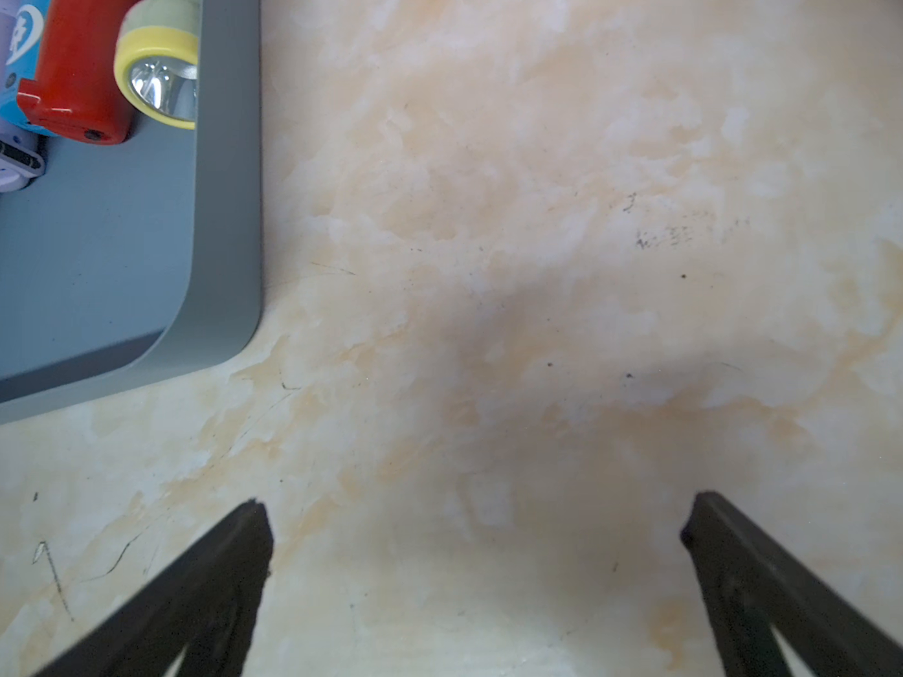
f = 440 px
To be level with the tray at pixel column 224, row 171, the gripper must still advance 0.108 metres.
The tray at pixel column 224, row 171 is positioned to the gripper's left.
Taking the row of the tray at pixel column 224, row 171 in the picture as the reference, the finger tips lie below it.
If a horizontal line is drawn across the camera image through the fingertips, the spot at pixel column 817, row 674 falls below it.
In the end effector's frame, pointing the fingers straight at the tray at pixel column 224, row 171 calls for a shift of 0.103 metres to the left and 0.047 metres up.
